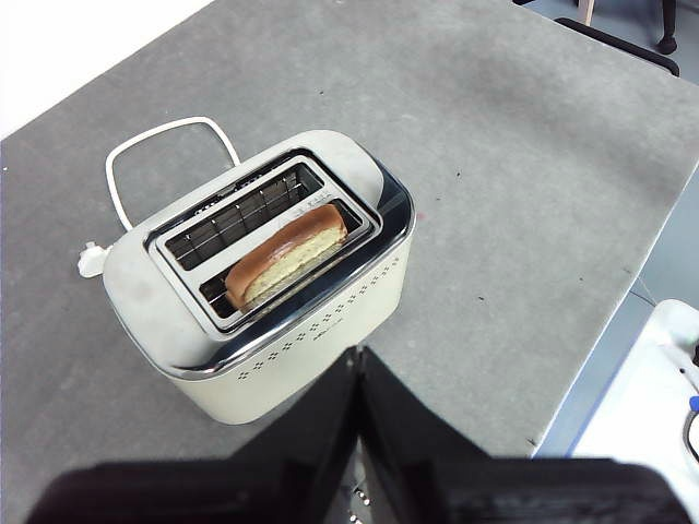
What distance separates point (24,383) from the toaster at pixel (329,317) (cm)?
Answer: 34.9
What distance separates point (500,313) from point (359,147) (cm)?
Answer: 25.8
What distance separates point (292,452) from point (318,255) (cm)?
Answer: 31.9
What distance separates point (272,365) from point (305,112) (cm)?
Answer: 43.9
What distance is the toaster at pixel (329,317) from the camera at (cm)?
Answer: 41.5
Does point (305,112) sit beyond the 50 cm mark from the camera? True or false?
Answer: true
